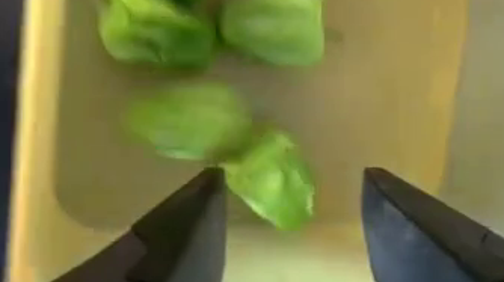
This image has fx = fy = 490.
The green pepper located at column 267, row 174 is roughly 0.9 inches across.
